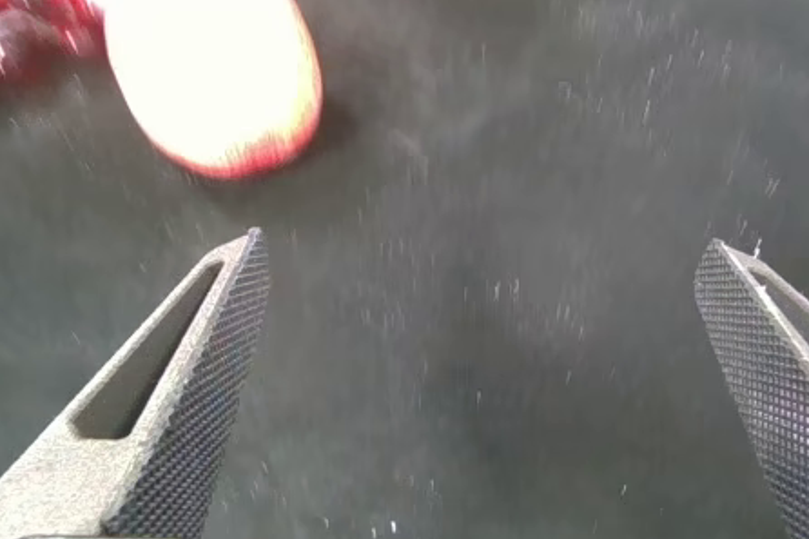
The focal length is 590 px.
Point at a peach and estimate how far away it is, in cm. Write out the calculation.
Position in the image: (216, 62)
Edge pixels: (119, 84), (309, 31)
Size in pixels = sqrt((309 - 119)^2 + (84 - 31)^2) = 197 px
True size ≈ 6.4 cm
Depth = focal length * true size / size in pixels = 590 * 6.4 / 197 = 19.2 cm
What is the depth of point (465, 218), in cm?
22.2
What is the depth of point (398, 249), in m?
0.217
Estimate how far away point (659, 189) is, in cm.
22.7
